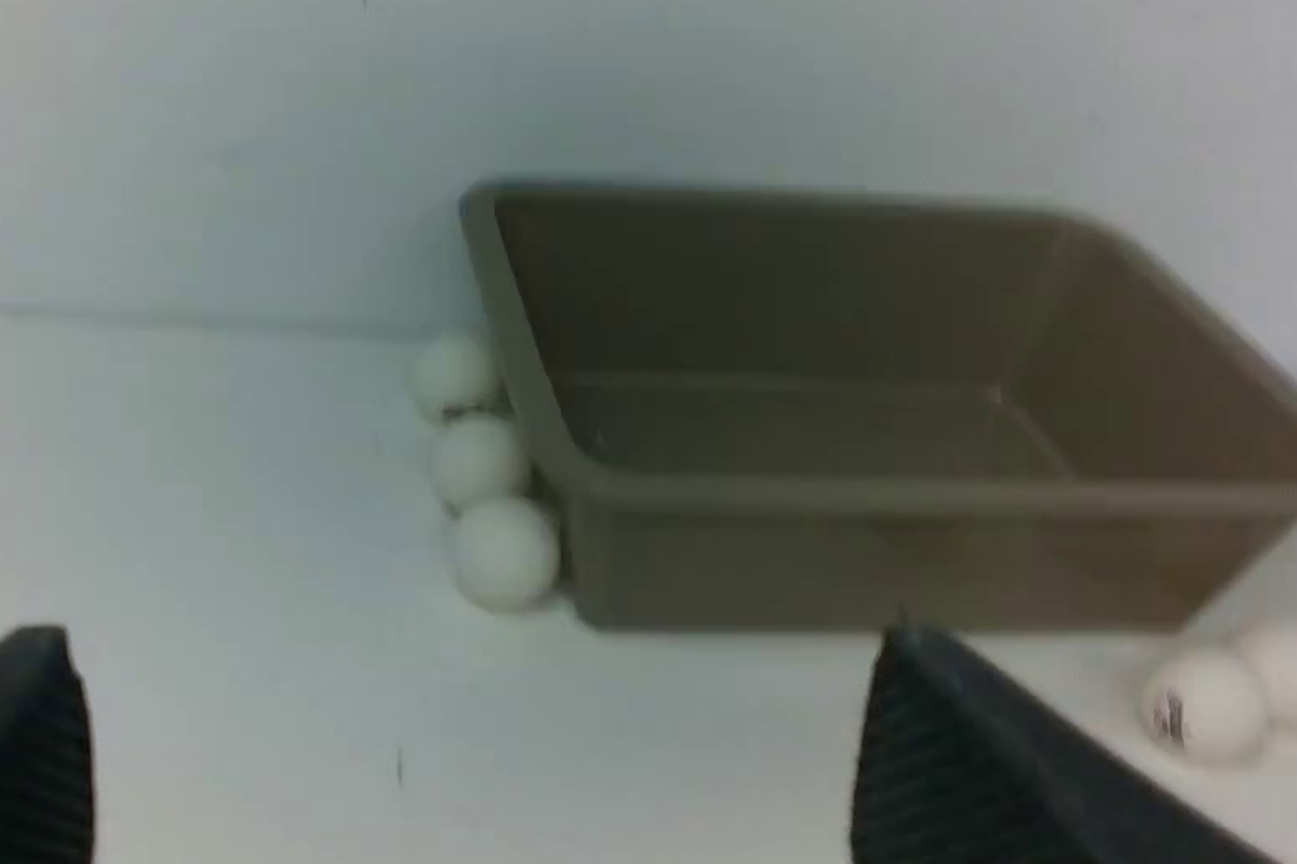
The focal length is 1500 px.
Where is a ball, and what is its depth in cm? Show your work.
Location: (503, 550)
Opposite edges: (506, 498), (506, 611)
Size in the image = 611 - 498 = 113 px
Actual size ≈ 3.9 cm
Depth = focal length · actual size / size in the image = 1500 · 3.9 / 113 = 51.8 cm
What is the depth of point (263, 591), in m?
0.528
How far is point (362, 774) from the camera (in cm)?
46.5
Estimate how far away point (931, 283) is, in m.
0.676
